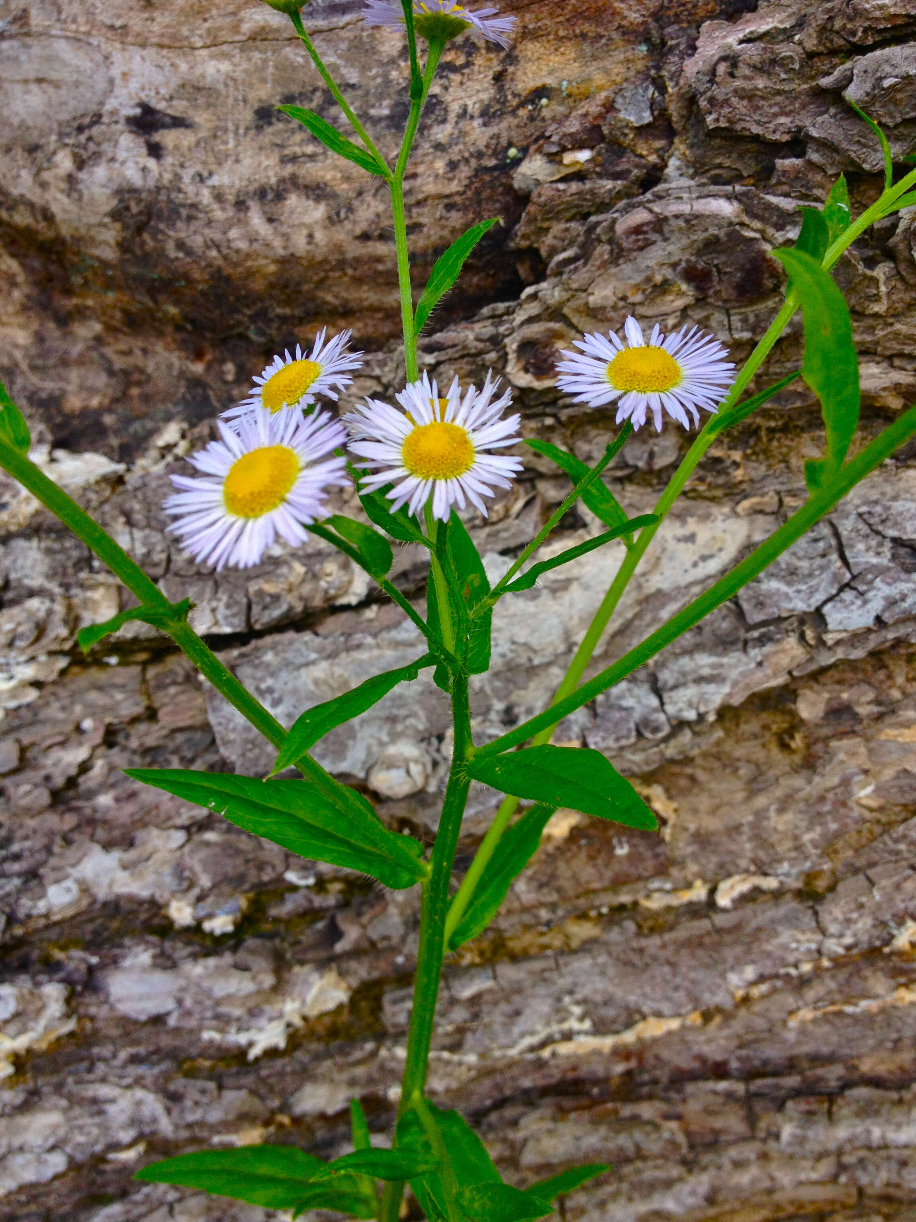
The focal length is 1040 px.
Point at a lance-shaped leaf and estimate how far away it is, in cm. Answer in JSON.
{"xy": [300, 820], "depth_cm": 11.0}
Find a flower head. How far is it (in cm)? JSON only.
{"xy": [648, 374], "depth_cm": 10.7}
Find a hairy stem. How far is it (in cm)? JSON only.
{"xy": [339, 93], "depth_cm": 10.7}
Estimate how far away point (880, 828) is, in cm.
15.2
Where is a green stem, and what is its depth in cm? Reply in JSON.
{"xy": [437, 903], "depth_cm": 11.4}
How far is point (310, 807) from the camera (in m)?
0.110
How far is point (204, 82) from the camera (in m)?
0.146
